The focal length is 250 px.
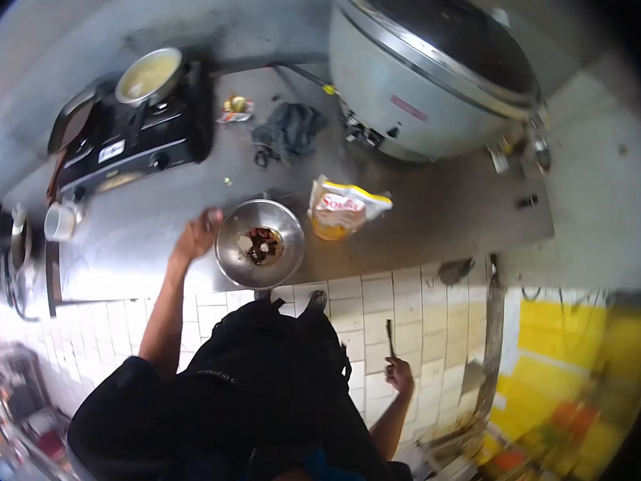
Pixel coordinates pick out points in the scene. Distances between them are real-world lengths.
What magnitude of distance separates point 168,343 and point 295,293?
1.010 meters

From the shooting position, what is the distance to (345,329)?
1.361 m

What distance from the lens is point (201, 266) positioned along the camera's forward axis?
129.3 centimetres

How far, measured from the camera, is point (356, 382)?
1.298 m

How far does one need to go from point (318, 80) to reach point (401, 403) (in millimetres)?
867

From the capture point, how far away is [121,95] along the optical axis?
393mm

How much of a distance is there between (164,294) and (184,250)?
8.6cm

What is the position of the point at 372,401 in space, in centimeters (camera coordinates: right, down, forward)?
(35.0, 99.3, 127.9)

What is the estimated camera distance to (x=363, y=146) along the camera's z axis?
0.653 meters

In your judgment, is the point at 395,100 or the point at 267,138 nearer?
the point at 395,100

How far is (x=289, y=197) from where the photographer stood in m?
0.600

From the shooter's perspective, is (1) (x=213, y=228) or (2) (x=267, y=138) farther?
(2) (x=267, y=138)

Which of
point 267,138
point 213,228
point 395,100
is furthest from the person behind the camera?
point 267,138

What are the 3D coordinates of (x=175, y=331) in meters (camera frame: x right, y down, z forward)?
(-0.261, 0.166, 0.369)

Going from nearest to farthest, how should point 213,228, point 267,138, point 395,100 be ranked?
point 395,100 < point 213,228 < point 267,138

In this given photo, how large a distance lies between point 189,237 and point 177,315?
0.482ft

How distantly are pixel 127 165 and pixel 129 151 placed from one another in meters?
0.041

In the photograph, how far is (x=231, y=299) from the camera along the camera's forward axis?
4.333ft

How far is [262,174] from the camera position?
1.994ft

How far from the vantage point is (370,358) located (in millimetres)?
1316

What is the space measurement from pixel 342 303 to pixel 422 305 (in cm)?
51.4

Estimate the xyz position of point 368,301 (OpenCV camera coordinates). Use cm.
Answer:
(28.0, 35.1, 138.5)
